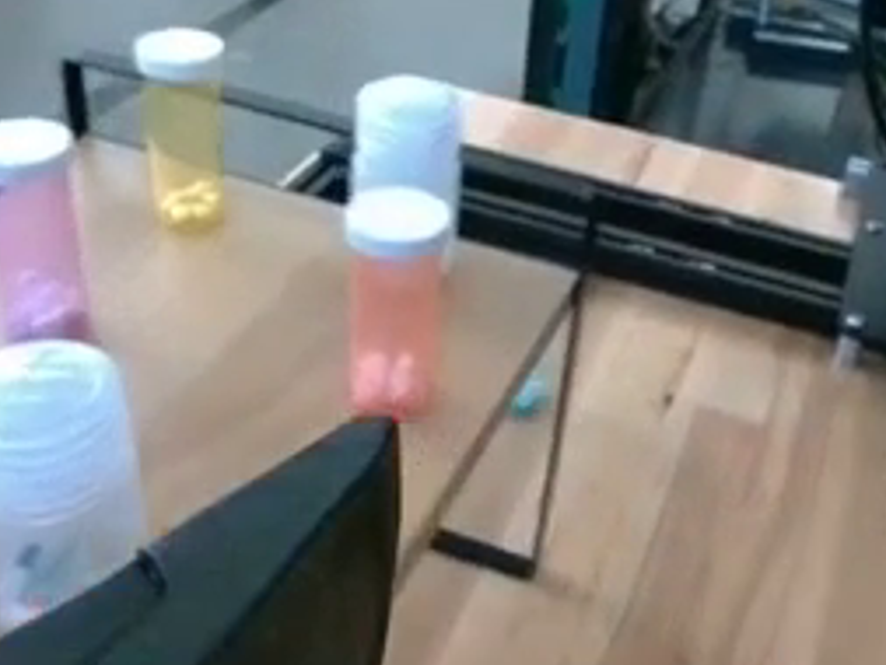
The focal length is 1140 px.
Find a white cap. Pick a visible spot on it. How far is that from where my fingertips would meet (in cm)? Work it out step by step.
Where the fingertips would meet: at (672, 477), depth ≈ 11.0 cm
White cap: at (393, 218), depth ≈ 28.5 cm
Ahead = object depth - fingertip depth = 28.5 - 11.0 = 17.5 cm
Right of the fingertips ≈ -5.4 cm
Down from the fingertips ≈ -3.4 cm
Total distance = sqrt(ahead^2 + right^2 + down^2) = sqrt(17.5^2 + (-5.4)^2 + (-3.4)^2) = 18.6 cm
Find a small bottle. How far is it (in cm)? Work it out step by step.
Position in the image: (176, 54)
Edges: (178, 29), (178, 229)
Apparent size = 229 - 29 = 200 px
True size ≈ 6.6 cm
Distance from the camera = focal length * true size / apparent size = 1140 * 6.6 / 200 = 37.6 cm
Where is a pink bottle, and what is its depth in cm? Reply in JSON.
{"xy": [12, 148], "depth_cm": 29.7}
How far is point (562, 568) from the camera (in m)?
0.47
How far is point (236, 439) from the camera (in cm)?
29.9
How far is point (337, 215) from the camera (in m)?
0.40
